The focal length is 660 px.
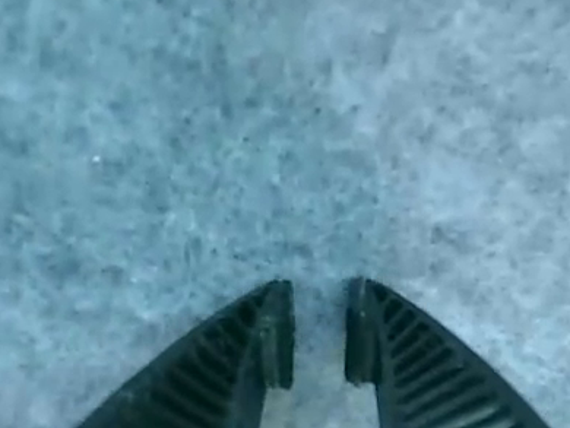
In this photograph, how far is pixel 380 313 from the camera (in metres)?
0.11

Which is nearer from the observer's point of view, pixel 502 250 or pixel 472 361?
pixel 472 361

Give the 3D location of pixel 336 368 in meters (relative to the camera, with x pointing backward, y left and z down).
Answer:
(-0.125, -0.010, 0.029)

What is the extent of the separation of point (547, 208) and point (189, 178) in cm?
6.4

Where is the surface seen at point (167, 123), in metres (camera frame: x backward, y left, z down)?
(-0.116, 0.020, -0.016)

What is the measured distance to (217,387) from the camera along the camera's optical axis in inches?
3.86

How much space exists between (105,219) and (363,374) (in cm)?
5.2

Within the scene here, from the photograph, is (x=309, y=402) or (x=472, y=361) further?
(x=309, y=402)

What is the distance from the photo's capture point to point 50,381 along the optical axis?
0.417ft

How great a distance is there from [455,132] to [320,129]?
0.078ft

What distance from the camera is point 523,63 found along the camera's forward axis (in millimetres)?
111

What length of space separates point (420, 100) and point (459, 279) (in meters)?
0.03

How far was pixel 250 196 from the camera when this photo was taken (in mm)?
118

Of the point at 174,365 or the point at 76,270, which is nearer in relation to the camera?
the point at 174,365

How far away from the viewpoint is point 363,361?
11.0cm

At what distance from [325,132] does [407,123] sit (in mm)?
15

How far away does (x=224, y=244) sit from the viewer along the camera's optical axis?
0.12 meters

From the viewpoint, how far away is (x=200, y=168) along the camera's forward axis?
0.384ft

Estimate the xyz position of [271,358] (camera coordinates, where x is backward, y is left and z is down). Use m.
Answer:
(-0.110, 0.002, 0.023)

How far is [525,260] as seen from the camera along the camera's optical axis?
11.8cm

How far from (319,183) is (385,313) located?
2.5cm
